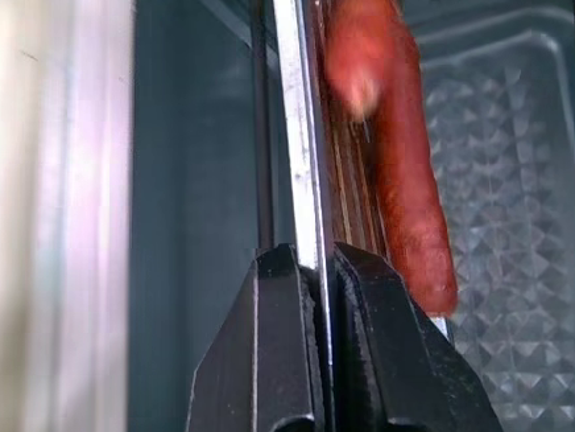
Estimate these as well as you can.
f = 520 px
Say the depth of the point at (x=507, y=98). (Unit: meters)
0.308 meters
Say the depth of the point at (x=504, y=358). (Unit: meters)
0.280 meters
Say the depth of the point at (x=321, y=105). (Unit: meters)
0.095 meters
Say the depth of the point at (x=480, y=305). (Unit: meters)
0.284 meters
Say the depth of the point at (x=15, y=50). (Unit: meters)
0.164 meters
